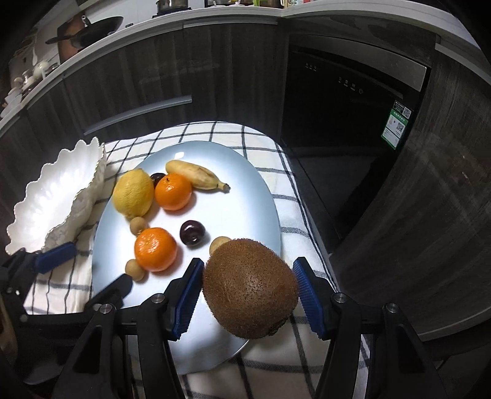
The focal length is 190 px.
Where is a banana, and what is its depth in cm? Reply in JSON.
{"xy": [203, 179], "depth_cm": 23.4}
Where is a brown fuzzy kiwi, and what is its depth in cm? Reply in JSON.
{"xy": [249, 287], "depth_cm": 8.8}
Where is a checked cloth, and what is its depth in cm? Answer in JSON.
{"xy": [282, 366], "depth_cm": 12.4}
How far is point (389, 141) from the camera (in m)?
0.27
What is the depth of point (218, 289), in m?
0.10
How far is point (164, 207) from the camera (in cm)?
21.5
